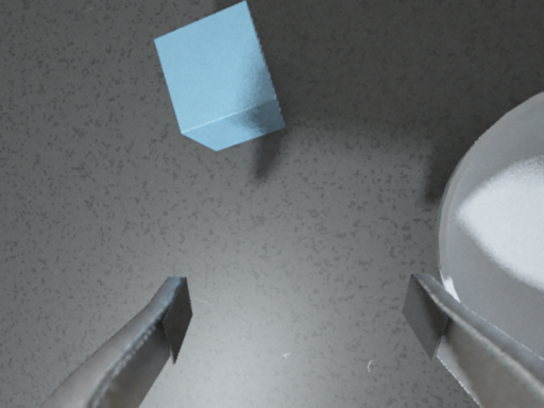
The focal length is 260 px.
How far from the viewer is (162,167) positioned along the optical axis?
0.581 ft

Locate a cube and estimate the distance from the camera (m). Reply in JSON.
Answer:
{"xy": [220, 79], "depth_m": 0.121}

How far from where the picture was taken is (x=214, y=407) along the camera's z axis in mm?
175

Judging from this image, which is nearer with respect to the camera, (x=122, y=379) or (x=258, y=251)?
(x=122, y=379)

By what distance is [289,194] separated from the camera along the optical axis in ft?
0.541

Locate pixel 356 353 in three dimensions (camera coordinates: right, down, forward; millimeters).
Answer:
(52, 92, 161)

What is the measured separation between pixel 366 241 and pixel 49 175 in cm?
22.7

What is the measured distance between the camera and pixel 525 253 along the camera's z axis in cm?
14.3

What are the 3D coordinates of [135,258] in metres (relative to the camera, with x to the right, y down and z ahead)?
(-0.095, 0.038, 0.181)

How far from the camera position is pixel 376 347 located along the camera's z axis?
0.159m

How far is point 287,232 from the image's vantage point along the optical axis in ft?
0.543

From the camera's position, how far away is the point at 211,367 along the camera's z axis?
175 millimetres

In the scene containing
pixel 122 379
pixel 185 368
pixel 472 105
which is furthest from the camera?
pixel 185 368

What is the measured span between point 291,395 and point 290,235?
0.340ft

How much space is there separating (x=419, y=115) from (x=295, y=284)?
0.414ft

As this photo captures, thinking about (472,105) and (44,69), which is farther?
(44,69)

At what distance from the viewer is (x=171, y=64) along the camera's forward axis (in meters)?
0.124

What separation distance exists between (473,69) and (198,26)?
152 mm
